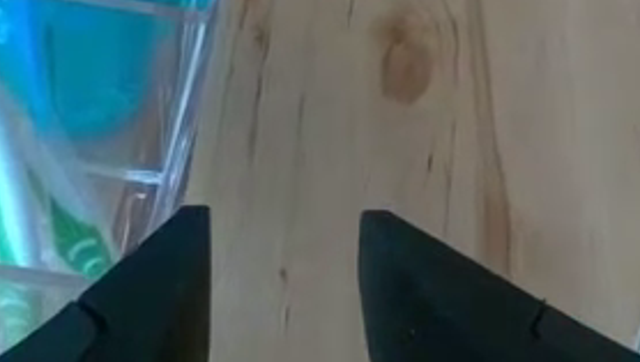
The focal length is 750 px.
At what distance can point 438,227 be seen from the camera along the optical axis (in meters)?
0.228

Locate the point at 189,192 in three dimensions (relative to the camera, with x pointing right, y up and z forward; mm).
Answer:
(-38, -3, 211)

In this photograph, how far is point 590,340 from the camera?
0.239 ft

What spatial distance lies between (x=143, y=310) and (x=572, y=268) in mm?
185

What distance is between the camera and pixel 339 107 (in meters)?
0.238

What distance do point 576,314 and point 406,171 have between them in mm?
62

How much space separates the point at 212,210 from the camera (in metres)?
0.211

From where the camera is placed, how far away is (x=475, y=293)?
0.082 meters

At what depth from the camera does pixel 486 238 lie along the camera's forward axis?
0.231 meters

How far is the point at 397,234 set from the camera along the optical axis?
0.098 m

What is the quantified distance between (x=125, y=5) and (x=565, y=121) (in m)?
0.166

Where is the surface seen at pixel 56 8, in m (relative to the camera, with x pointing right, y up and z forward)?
(-0.052, 0.034, 0.139)

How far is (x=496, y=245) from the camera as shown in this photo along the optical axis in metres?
0.231

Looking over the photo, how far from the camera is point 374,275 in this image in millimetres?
101

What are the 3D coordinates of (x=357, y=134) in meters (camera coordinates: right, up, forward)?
(0.011, 0.015, 0.235)
